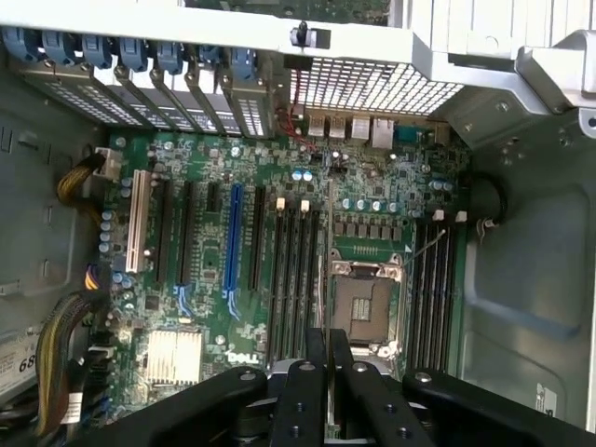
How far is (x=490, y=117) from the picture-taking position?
230 millimetres

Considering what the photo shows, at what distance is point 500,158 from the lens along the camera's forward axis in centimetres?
28.2

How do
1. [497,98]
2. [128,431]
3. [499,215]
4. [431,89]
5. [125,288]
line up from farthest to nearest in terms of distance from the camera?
1. [125,288]
2. [499,215]
3. [431,89]
4. [497,98]
5. [128,431]

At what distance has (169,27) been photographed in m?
0.171

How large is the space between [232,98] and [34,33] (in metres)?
0.110

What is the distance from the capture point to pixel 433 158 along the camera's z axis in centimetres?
32.9

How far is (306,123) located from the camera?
1.032 feet

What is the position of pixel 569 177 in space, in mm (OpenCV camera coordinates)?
(156, -29, 207)

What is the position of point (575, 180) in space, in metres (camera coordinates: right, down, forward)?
(0.155, -0.027, 0.203)

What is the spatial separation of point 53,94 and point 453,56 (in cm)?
25.0

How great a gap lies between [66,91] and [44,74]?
2.6 centimetres

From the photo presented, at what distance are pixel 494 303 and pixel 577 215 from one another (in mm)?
107

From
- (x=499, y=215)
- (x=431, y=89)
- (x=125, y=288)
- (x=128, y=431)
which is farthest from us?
(x=125, y=288)

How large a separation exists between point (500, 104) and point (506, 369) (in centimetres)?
18.2

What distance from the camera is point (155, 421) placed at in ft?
0.258

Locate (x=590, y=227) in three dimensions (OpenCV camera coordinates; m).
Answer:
(0.154, 0.000, 0.190)

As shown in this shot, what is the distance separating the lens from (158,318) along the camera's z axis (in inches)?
12.50

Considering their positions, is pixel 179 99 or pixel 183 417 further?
pixel 179 99

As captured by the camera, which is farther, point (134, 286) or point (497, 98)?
point (134, 286)

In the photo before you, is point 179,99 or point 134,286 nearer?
point 179,99

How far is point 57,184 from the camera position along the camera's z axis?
0.867ft

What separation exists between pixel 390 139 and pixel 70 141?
249mm

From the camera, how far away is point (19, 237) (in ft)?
0.753
